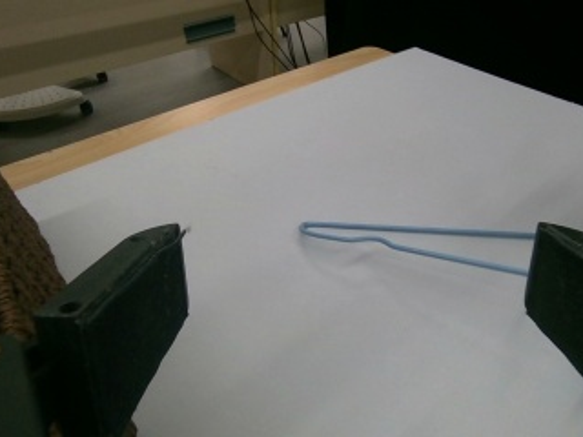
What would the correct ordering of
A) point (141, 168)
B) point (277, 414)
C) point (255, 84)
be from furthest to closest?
point (255, 84) → point (141, 168) → point (277, 414)

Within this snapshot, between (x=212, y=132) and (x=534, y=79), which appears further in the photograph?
(x=534, y=79)

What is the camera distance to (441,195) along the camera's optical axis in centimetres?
37.5

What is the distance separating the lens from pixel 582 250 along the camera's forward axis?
0.07 metres

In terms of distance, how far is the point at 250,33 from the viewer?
5.353 feet

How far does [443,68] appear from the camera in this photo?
1.962 feet

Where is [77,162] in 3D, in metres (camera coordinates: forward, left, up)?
(0.470, 0.246, 0.064)

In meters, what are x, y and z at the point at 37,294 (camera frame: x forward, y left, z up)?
(0.200, 0.124, -0.037)

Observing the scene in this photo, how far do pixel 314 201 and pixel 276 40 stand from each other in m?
1.50

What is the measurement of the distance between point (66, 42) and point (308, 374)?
136.7 cm

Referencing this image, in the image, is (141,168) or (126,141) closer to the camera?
(141,168)

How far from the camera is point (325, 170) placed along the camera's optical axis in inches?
16.23

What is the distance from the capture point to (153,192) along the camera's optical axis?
15.65 inches

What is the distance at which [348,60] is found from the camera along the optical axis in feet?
2.20

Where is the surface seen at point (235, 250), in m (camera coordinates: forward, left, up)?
(0.335, 0.046, -0.027)

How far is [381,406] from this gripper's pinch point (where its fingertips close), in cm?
16.5

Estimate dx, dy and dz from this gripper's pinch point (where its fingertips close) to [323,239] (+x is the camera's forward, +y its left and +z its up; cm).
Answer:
(22.7, -1.1, -1.1)

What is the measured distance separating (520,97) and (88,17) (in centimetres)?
126.4

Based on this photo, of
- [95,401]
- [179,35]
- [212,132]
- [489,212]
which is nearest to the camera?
[95,401]

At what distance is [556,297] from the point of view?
0.08 metres

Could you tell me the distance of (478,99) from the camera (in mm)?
518

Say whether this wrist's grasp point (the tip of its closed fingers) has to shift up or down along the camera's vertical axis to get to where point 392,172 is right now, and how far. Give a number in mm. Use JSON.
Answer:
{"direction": "up", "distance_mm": 56}

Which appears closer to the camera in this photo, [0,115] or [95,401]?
[95,401]

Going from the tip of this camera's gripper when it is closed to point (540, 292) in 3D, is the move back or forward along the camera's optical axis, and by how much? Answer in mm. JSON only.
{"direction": "back", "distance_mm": 27}

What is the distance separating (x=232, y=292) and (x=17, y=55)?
127.4cm

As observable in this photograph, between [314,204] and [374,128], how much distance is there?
0.16 metres

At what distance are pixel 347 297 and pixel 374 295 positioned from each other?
0.81 inches
